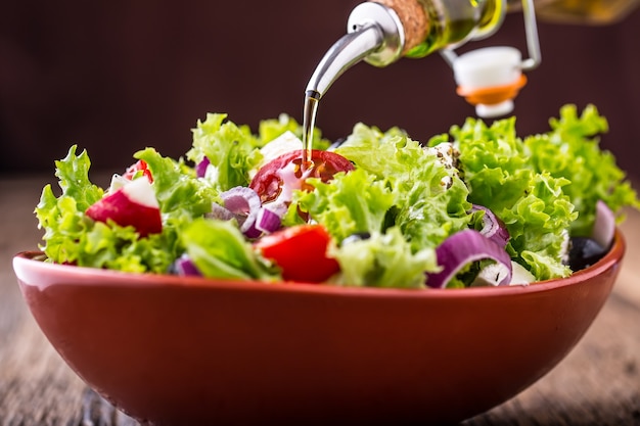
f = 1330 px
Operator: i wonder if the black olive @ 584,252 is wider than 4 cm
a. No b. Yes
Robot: a
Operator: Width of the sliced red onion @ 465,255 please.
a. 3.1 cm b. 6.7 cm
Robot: a
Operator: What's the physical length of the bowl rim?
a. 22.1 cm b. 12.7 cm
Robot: a
